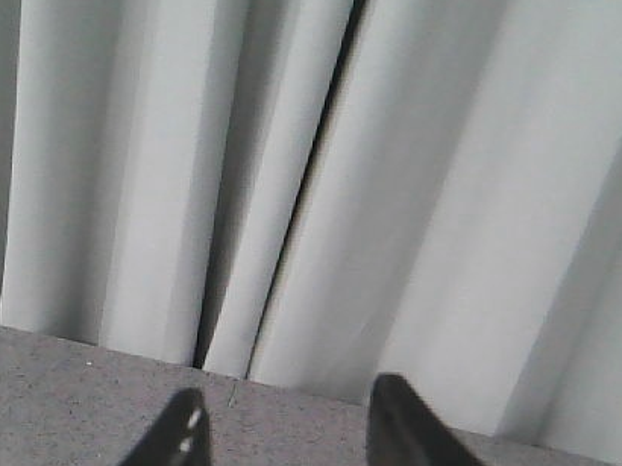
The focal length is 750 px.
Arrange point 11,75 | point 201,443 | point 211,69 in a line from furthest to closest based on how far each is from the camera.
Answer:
point 11,75, point 211,69, point 201,443

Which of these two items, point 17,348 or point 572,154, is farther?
point 17,348

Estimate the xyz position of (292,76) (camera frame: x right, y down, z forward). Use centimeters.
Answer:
(-1.5, -12.2, 58.1)

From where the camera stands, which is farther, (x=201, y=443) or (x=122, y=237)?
(x=122, y=237)

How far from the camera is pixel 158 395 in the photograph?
0.65 metres

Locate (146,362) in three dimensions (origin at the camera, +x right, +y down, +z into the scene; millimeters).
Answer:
(-152, 119, 684)

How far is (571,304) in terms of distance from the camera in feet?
2.15

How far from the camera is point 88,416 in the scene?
60.4cm

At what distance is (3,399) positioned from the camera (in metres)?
0.60

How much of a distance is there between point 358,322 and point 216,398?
0.485ft

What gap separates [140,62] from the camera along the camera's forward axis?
60.8 cm

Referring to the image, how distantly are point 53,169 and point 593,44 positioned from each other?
0.45 metres

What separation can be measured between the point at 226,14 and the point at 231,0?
0.034 feet

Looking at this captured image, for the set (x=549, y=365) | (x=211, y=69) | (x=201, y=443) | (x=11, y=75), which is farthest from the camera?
(x=549, y=365)

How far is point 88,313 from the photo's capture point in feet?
2.36

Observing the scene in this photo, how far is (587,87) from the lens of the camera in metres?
0.58

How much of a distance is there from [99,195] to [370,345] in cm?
29.0

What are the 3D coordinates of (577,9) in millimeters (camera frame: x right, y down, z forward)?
(198, -166, 568)

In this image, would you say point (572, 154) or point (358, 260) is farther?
point (358, 260)

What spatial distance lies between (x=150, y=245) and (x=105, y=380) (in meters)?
0.12

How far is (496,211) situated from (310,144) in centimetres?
16.8

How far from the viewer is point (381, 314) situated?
0.70m

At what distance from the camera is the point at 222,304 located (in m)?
0.68
